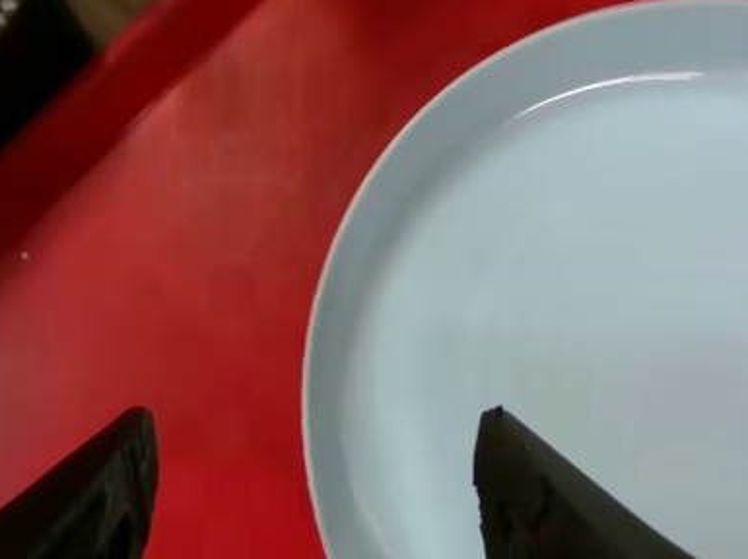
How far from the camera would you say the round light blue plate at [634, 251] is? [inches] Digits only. 6.2
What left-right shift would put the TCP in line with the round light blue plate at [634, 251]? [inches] right: 3.1
